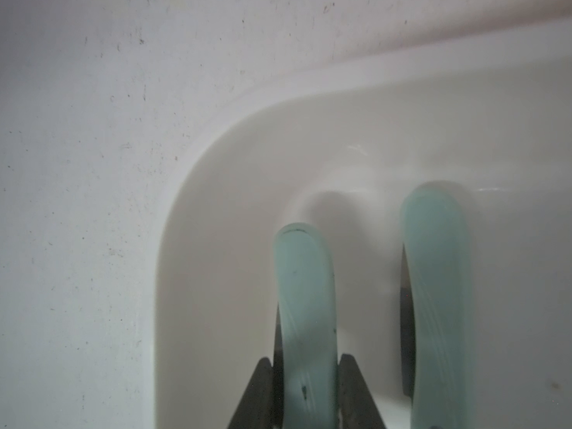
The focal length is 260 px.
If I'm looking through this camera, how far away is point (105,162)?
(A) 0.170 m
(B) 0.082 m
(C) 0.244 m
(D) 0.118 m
(A)
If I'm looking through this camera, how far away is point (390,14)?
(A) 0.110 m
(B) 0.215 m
(A)
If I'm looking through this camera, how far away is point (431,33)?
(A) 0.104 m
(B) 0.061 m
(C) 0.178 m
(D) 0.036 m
(A)
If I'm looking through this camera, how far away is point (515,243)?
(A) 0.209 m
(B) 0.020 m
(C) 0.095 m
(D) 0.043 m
(C)
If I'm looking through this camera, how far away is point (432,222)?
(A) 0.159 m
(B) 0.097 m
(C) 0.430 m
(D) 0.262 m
(B)
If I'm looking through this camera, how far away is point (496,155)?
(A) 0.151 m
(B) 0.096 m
(B)
